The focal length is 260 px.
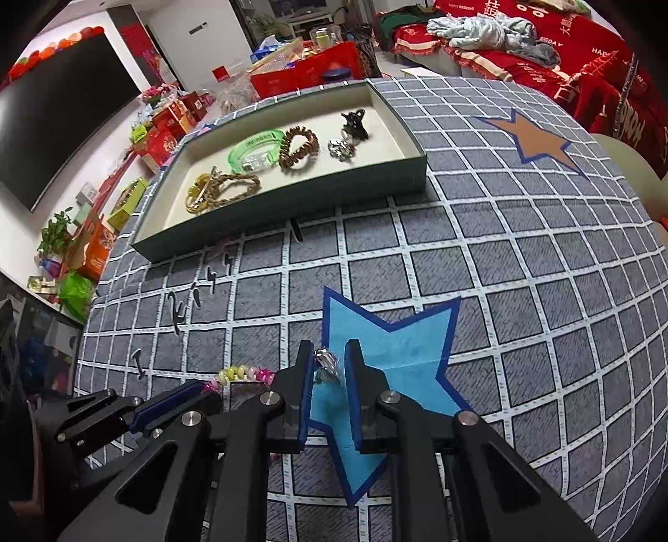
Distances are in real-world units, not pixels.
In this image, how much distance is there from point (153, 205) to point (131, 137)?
2661 millimetres

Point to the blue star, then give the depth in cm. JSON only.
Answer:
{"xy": [401, 355], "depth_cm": 14.0}

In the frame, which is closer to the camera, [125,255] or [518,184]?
[518,184]

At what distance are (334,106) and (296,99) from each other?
0.177ft

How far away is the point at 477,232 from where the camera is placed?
0.163 meters

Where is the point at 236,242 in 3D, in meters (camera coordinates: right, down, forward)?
(-0.079, -0.037, 0.214)

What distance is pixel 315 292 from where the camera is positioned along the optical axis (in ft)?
0.566

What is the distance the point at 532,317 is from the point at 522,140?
9.04 inches

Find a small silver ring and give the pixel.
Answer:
[328,365]

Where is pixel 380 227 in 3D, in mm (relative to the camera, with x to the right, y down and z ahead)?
(40, -43, 184)

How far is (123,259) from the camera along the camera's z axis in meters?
0.266

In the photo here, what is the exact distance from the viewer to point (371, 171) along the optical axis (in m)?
0.173

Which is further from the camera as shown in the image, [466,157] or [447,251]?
[466,157]

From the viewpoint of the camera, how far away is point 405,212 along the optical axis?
0.609 feet

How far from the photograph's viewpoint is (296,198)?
0.624 feet

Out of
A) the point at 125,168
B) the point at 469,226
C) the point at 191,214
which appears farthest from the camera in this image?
the point at 125,168

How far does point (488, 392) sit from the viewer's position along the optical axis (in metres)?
0.115

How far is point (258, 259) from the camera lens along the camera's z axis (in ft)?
0.648

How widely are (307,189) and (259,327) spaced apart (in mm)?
106
